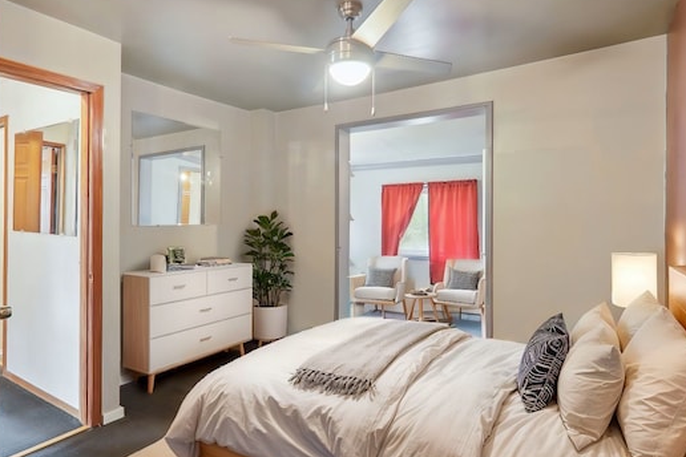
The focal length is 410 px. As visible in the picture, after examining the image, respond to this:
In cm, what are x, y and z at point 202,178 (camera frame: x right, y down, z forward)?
(-138, -49, 398)

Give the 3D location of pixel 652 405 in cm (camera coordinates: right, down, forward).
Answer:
(97, 56, 136)

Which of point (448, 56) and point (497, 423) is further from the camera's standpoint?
point (448, 56)

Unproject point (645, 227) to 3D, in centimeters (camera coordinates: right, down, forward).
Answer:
(206, -1, 293)

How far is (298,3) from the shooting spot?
2253mm

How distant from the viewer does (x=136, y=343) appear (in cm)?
313

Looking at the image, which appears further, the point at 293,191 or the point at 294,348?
the point at 293,191

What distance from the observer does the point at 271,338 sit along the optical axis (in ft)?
14.1

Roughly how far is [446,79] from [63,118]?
303cm

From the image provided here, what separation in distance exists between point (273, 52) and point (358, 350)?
2129 mm

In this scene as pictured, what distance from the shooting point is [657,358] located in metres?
1.44

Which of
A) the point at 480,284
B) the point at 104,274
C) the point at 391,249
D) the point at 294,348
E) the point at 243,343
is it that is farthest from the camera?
the point at 391,249

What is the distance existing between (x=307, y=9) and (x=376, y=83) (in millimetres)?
1386

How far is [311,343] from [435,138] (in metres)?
3.77

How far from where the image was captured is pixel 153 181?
11.6 feet

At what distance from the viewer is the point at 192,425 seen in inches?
75.5

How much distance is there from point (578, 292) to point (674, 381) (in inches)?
75.9

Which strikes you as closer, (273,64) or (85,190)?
(85,190)

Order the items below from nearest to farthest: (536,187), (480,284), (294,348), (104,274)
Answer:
(294,348) < (104,274) < (536,187) < (480,284)

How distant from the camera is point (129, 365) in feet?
10.4

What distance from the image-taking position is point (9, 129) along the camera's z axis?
11.0 feet

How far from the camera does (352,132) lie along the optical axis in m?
4.36

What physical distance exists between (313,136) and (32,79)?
2.52 meters
